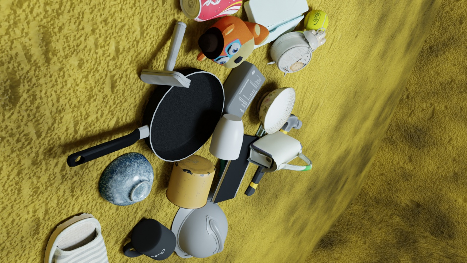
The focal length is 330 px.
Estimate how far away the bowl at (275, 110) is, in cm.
96.0
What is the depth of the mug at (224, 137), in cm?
78.0
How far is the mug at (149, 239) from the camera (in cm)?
79.9
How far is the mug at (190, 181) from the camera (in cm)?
79.2
